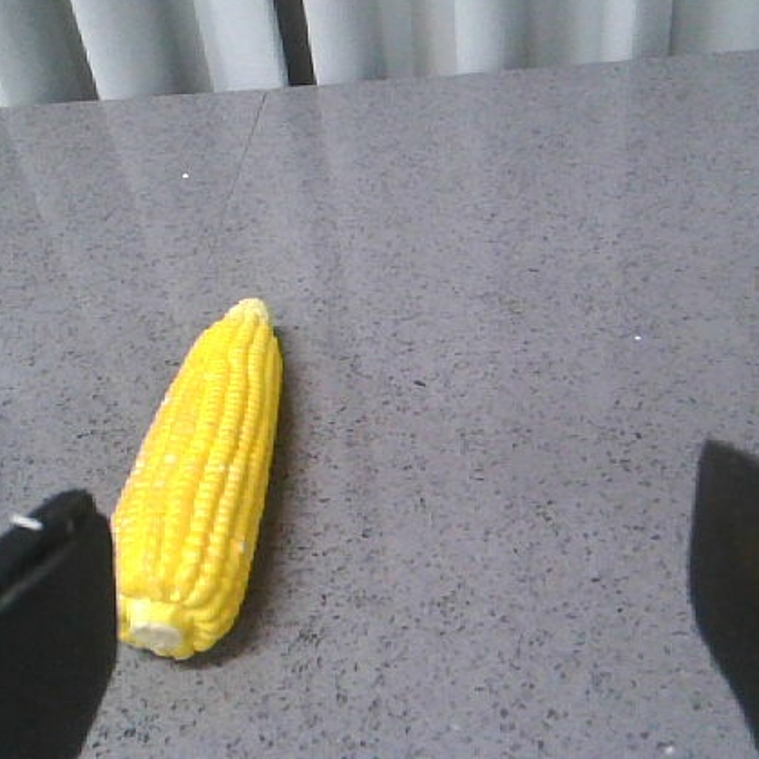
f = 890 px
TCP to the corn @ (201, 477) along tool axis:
177 millimeters
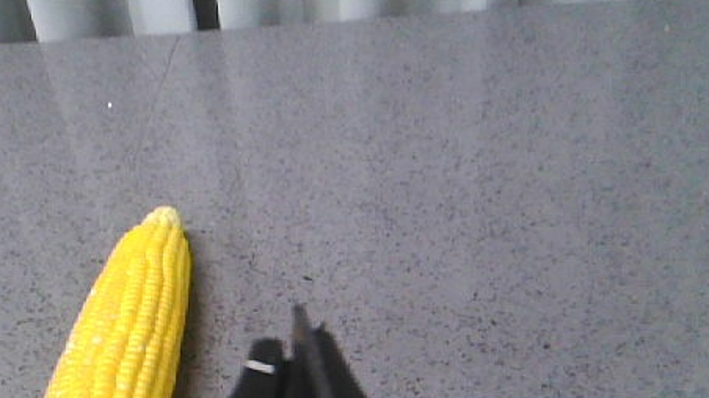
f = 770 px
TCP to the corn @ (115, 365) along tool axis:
175 millimeters
